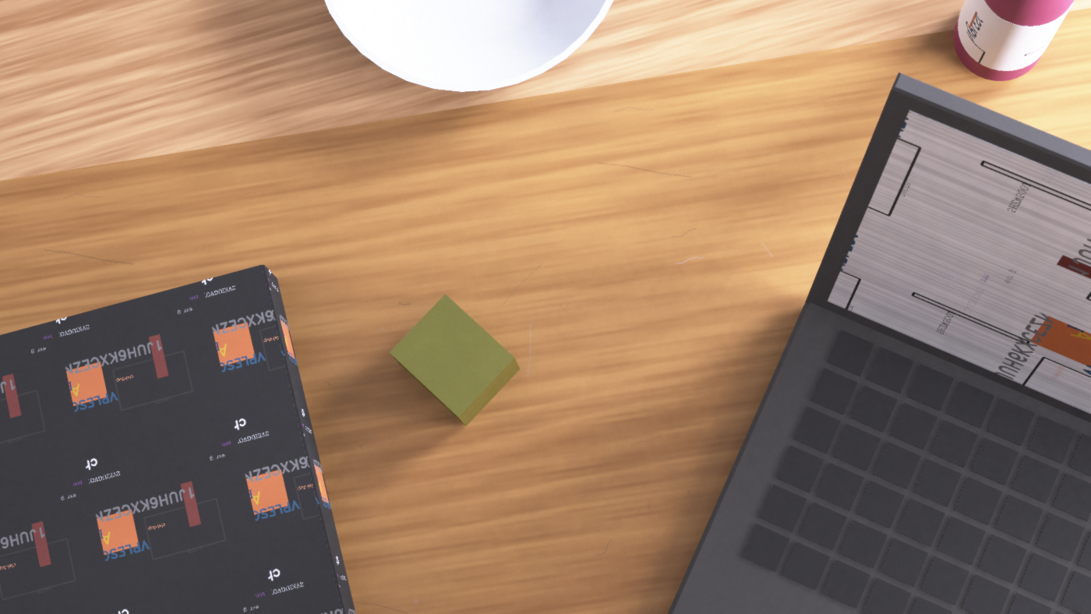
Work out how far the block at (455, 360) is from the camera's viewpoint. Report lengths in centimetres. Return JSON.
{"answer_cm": 81.3}
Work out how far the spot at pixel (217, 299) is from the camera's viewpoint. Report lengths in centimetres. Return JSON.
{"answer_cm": 82.6}
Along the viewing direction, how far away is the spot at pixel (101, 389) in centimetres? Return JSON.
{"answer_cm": 82.2}
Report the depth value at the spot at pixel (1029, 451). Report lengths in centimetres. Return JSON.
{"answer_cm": 80.7}
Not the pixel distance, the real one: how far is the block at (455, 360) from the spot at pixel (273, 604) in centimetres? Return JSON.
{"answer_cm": 13.2}
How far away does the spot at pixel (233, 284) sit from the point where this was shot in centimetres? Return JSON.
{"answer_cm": 82.7}
